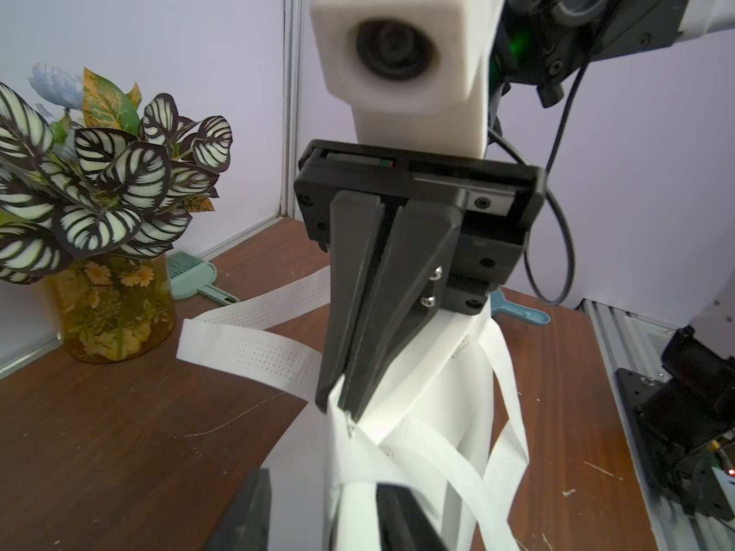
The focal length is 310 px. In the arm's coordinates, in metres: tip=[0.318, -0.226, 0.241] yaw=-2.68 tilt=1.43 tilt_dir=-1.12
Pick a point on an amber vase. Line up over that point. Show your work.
Amber vase: pixel (110, 293)
Going straight down, the gripper lands at: (324, 475)
Error right in the picture ~ -0.238 m
Error up in the picture ~ 0.248 m
Picture right, in the arm's axes = (cos(yaw), sin(yaw)) = (cos(-2.68), sin(-2.68)) = (-0.895, -0.445)
Picture up, in the arm's axes = (-sin(yaw), cos(yaw)) = (0.445, -0.895)
Move = error right * picture right + error up * picture up = -0.238 * (-0.895, -0.445) + 0.248 * (0.445, -0.895) = (0.323, -0.116) m
New position = tip + move = (0.318, -0.226) + (0.323, -0.116) = (0.641, -0.342) m
Length of the move = sqrt(0.323**2 + (-0.116)**2) = 0.343 m
Lined up before moving (within 0.02 m)? 0.343 >= 0.02, so no
